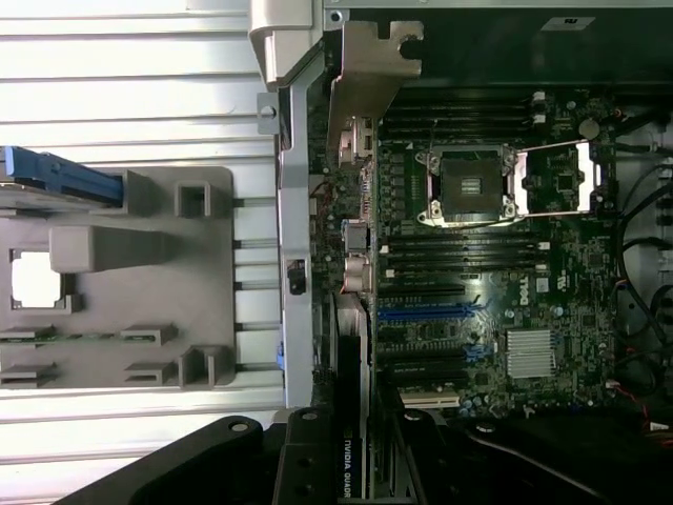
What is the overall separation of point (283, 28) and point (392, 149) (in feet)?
0.572

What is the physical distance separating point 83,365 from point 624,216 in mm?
527

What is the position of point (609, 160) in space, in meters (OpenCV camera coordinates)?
(0.261, -0.092, 0.391)

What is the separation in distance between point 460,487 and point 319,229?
1.022ft

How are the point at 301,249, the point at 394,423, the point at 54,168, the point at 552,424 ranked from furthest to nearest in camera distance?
the point at 552,424 → the point at 54,168 → the point at 301,249 → the point at 394,423

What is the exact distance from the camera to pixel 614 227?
392 mm

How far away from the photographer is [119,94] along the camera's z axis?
0.391 meters

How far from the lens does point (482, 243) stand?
38.6 centimetres

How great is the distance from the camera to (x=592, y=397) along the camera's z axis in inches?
15.62

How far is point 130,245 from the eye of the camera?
0.314 meters

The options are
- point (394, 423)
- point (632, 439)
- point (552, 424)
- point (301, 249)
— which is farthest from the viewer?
point (552, 424)

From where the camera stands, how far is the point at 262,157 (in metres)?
0.397

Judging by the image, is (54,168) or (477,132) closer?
(54,168)

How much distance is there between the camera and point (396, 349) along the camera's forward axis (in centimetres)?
38.8

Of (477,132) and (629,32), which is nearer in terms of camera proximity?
(629,32)

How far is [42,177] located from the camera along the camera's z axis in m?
0.251

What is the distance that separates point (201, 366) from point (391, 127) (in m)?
0.281

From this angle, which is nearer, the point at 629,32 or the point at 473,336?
the point at 629,32

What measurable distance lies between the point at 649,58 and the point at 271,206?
1.112ft

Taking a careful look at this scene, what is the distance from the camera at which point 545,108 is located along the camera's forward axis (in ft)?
1.217

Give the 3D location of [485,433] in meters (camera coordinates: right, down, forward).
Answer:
(0.036, 0.042, 0.098)

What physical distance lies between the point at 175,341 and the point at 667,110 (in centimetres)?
52.6

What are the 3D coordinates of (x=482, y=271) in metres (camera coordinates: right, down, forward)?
(0.137, 0.014, 0.387)
